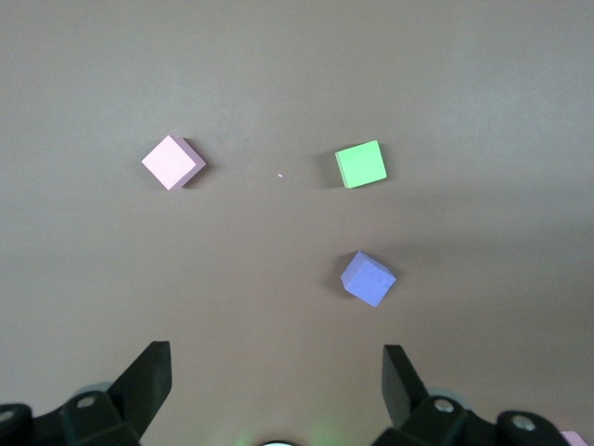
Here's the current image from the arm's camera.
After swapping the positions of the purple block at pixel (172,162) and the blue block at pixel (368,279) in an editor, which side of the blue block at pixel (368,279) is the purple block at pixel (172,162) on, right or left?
right
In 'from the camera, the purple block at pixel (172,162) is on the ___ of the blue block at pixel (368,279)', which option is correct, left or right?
left
